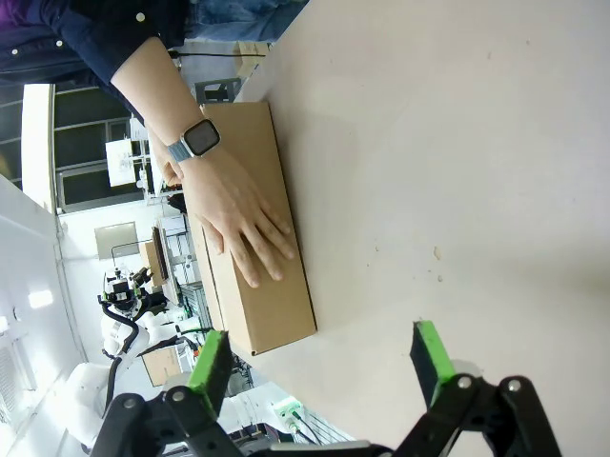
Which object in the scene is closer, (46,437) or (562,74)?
(562,74)

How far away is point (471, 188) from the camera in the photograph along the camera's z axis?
236mm

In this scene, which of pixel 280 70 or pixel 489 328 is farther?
pixel 280 70

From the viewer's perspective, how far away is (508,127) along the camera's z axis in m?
0.20

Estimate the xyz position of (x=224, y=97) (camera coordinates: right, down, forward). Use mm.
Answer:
(-679, -1163, 2675)

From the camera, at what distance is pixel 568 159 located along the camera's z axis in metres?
0.16

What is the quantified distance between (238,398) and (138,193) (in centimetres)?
459.5

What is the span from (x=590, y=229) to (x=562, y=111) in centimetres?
7.4

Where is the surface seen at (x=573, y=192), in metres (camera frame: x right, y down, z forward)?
(0.164, -0.027, 0.166)

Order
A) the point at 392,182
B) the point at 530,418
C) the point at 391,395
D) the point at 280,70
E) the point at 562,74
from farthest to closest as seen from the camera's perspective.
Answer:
the point at 280,70, the point at 391,395, the point at 392,182, the point at 562,74, the point at 530,418

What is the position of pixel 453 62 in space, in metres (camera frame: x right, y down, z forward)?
(0.111, -0.131, 0.221)

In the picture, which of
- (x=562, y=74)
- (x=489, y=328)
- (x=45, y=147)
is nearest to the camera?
(x=562, y=74)

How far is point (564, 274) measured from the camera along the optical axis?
0.18 metres

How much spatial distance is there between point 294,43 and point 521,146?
318mm

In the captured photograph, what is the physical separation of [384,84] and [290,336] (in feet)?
1.14

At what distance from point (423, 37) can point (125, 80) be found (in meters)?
0.35

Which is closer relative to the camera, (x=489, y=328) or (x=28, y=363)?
(x=489, y=328)

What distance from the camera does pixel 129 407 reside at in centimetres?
8.9

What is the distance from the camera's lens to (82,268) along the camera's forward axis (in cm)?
430.9

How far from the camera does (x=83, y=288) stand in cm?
434.2

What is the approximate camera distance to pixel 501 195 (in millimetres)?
214

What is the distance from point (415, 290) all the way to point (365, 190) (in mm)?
111

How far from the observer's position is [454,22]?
0.21 meters
